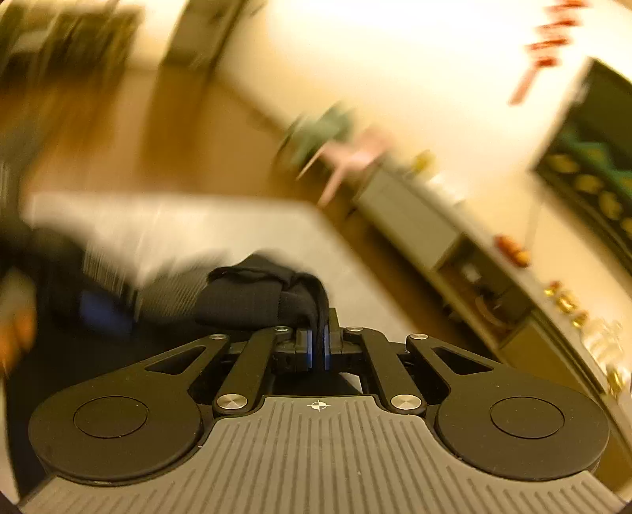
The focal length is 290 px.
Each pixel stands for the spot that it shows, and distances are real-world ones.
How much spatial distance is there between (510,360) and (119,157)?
2.23 meters

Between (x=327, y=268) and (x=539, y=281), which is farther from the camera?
(x=539, y=281)

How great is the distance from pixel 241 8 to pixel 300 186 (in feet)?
11.76

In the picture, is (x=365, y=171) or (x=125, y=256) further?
(x=365, y=171)

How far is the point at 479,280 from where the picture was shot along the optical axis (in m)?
1.36

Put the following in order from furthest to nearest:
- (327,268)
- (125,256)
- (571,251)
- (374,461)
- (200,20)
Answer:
1. (200,20)
2. (571,251)
3. (327,268)
4. (125,256)
5. (374,461)

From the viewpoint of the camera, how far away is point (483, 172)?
144.0 centimetres

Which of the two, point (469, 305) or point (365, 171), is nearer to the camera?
point (469, 305)

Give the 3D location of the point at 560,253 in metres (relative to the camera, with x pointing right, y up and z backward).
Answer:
(1.190, 0.000, -1.132)

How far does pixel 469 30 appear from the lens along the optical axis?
1340mm

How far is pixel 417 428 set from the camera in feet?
0.17

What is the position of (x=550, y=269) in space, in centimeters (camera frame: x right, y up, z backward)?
(115.5, -7.8, -117.3)

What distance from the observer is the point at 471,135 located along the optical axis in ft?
4.81

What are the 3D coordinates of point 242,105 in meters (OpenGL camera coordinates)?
(-0.941, 1.731, -3.079)

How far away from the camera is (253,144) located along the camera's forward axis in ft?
7.42

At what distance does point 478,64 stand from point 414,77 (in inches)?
18.51

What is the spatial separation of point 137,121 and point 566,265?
2.91 m

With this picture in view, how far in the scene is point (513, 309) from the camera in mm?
1251

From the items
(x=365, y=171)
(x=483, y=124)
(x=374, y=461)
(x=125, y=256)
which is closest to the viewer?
(x=374, y=461)

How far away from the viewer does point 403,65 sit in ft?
5.75

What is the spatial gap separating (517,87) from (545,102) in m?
0.19

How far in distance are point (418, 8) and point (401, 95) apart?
2.646ft

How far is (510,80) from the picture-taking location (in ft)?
4.02
